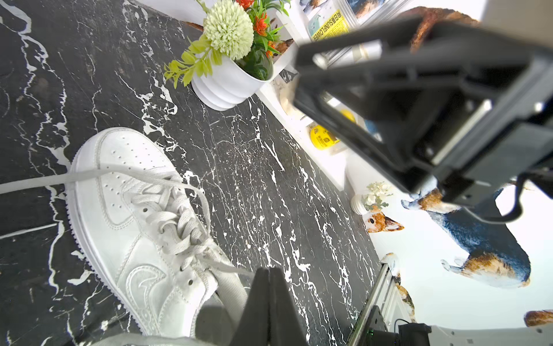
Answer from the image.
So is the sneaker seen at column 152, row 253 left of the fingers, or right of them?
left

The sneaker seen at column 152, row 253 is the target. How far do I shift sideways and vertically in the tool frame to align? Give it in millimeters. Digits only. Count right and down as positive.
[-105, 52]

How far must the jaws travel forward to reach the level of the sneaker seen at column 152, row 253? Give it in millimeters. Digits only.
60

